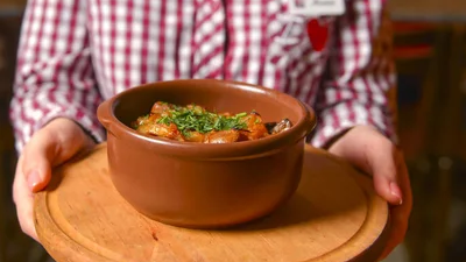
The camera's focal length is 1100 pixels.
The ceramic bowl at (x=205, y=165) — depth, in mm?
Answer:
Maybe 901 millimetres.
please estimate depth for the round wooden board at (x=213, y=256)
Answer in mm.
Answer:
I'd say 898 millimetres.
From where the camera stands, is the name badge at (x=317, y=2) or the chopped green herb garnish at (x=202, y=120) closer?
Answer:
The chopped green herb garnish, I think.
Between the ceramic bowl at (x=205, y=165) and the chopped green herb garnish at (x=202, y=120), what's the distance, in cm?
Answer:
Roughly 9.0 centimetres.
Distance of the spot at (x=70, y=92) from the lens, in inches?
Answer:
Estimated at 47.7 inches.
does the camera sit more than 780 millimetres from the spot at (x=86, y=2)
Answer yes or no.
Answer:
yes
